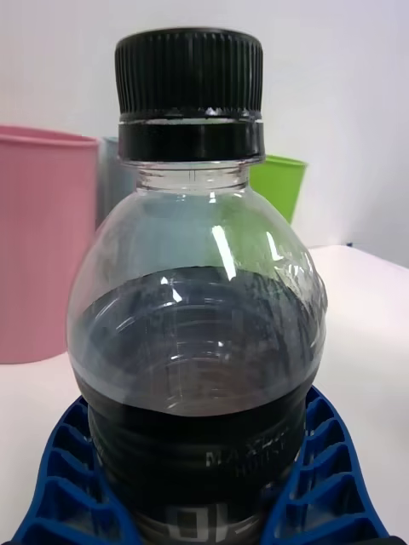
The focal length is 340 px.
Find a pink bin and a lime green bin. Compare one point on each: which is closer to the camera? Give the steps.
Pink bin: pixel (38, 243), depth ≈ 30.3 cm
Lime green bin: pixel (281, 183), depth ≈ 49.9 cm
Comparison: 30.3 < 49.9
Closer: pink bin
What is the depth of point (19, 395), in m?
0.308
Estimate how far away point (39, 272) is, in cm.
31.5
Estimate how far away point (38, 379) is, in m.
0.329
